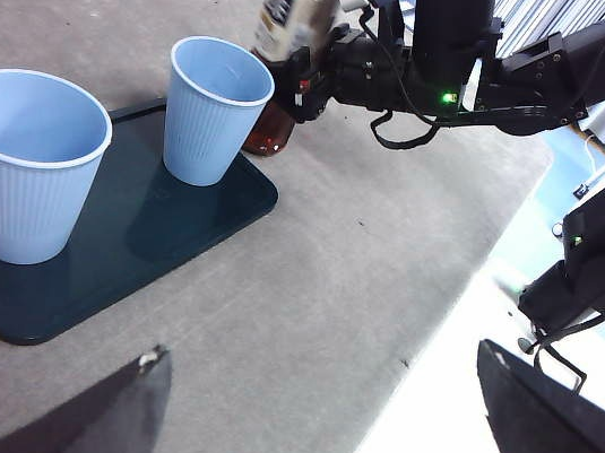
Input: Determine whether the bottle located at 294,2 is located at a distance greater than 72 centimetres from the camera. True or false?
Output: False.
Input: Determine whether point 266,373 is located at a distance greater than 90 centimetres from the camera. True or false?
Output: False.
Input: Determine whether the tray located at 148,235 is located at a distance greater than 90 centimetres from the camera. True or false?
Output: False.
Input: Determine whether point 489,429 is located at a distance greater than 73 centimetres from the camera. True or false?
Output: False.
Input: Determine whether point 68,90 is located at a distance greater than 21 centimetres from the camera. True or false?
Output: True.
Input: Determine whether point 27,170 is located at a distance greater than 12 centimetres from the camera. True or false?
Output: True.
